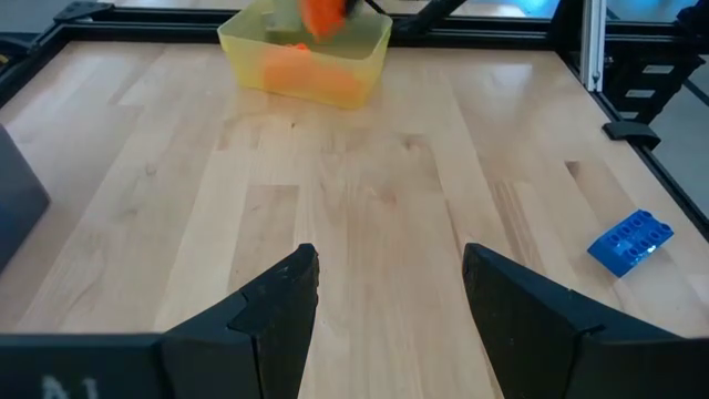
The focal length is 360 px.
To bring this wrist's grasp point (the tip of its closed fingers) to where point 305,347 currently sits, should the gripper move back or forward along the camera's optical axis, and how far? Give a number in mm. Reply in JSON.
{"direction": "back", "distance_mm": 19}

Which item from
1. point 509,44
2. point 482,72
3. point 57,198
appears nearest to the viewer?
point 57,198

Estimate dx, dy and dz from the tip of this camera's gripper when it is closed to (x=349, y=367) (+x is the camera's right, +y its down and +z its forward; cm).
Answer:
(-1.6, 9.1, 13.0)

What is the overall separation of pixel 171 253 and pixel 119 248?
0.143 feet

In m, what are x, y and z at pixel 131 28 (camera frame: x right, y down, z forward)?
(-0.322, -0.249, 0.505)

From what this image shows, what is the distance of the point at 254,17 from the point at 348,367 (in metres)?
0.440

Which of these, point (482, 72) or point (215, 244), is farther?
point (482, 72)

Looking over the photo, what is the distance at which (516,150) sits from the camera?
15.38 inches

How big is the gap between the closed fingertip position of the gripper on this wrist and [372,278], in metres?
0.178

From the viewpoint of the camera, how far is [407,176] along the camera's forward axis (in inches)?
14.08

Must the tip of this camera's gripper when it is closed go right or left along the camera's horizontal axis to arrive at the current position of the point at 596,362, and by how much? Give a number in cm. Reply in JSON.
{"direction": "right", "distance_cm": 2.6}

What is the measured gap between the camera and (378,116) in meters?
0.420

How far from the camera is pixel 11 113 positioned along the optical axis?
397 millimetres

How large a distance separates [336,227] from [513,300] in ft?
0.797

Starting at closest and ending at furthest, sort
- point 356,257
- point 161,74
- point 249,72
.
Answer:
point 356,257
point 249,72
point 161,74

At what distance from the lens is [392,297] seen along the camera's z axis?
27.3 cm

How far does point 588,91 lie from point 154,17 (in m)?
0.631

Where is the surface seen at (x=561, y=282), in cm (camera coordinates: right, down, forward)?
(16.4, 6.3, 28.8)

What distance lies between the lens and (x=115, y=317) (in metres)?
0.255

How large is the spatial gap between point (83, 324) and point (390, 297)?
0.723ft

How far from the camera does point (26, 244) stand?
11.42 inches

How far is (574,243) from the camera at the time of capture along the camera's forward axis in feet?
1.026

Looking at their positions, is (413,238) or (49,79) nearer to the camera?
(413,238)

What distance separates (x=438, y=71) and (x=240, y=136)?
0.916ft

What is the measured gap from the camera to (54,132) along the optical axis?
0.380 meters

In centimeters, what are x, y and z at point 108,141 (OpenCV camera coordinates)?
(-26.3, -6.5, 37.4)

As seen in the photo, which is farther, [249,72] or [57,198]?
[249,72]
